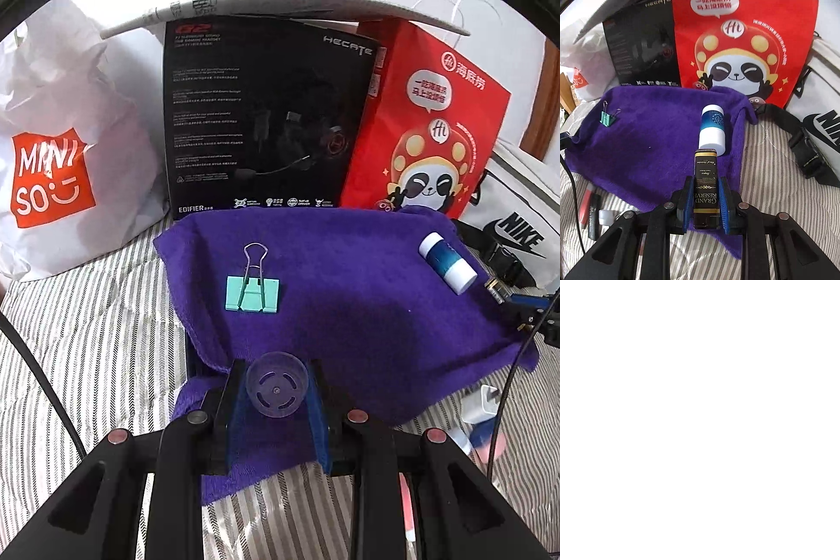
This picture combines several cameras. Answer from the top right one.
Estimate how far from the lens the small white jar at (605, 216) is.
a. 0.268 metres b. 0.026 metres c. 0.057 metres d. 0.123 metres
d.
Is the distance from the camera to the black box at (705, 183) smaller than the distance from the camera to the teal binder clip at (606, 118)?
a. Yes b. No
a.
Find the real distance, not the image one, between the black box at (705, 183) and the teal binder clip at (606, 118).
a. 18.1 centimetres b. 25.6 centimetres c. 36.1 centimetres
b.
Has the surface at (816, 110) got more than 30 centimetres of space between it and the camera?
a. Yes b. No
b.
